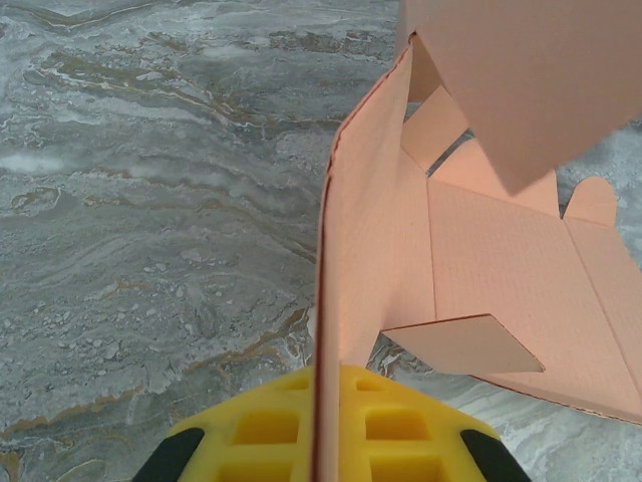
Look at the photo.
Relative to the camera, point (512, 388) sits at a depth of 19.8 cm.
The segment joining point (12, 221) and point (512, 388) has a length of 26.3 cm.
A string stretched from point (64, 24) to point (149, 44) would measure 5.8 cm.
Between point (149, 44) and point (12, 221), the more distant from the lens is point (149, 44).
Comparing point (64, 24) and point (298, 282), the smaller distance from the camera belongs to point (298, 282).
The segment joining point (298, 282) and point (519, 286) has a length of 12.9 cm.
Of point (519, 286) and point (239, 326), the shallower in depth is point (239, 326).
